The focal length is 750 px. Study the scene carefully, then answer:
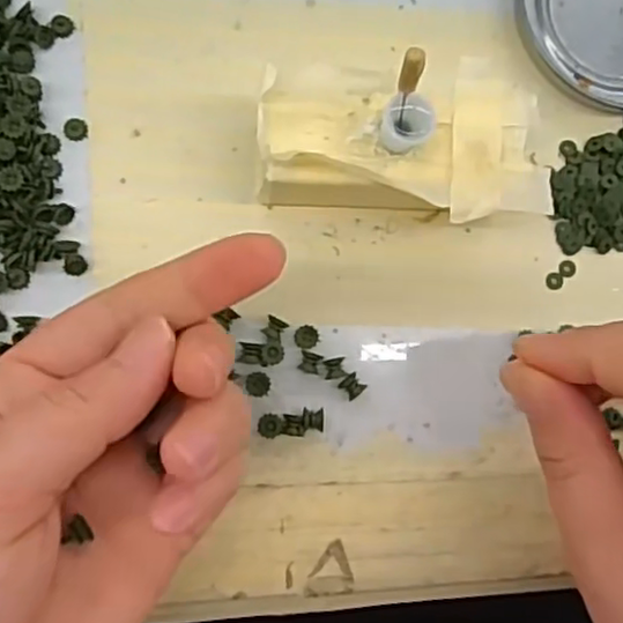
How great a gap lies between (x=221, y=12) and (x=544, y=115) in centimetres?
11.6

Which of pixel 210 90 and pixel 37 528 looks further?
pixel 210 90

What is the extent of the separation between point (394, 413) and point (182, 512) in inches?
3.55

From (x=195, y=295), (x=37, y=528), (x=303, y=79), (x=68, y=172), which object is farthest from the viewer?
(x=68, y=172)

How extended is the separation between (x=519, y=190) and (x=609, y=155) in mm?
56

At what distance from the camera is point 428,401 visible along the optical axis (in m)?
0.24

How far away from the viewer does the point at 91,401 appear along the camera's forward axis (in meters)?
0.17

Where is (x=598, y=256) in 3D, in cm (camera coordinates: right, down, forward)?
(10.0, -2.0, 25.4)

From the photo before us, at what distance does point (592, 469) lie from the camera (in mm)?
181

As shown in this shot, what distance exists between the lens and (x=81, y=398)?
0.559 ft

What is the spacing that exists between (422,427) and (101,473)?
0.10 metres

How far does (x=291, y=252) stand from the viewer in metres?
0.24

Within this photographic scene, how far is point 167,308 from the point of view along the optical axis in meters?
0.18

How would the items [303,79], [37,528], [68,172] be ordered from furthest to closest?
1. [68,172]
2. [303,79]
3. [37,528]

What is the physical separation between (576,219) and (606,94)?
0.05 m

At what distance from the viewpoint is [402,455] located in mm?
243

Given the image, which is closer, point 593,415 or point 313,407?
point 593,415

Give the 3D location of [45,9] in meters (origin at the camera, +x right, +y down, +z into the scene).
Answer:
(-0.085, -0.097, 0.240)

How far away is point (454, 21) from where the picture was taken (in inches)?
10.00

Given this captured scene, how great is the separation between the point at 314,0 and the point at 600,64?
104 mm

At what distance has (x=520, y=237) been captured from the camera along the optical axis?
25.1 centimetres

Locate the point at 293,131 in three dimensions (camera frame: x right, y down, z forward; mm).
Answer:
(-5, -52, 213)
